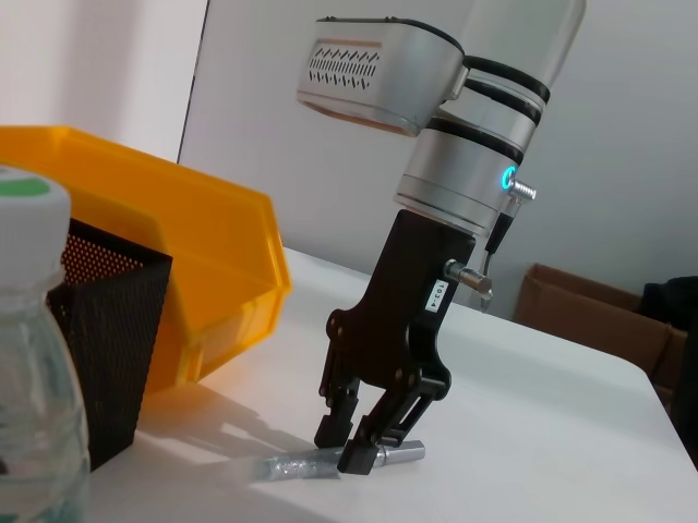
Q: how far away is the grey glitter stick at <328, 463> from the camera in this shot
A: Roughly 38.5 centimetres.
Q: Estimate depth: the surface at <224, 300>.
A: Depth: 47.4 centimetres.
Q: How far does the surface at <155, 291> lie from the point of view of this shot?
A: Estimated at 32.5 centimetres.
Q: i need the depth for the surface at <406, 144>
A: 77.3 centimetres, roughly.
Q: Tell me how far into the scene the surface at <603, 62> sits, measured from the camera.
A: It's roughly 226.4 centimetres from the lens.
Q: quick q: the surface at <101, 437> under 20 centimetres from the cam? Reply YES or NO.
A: NO
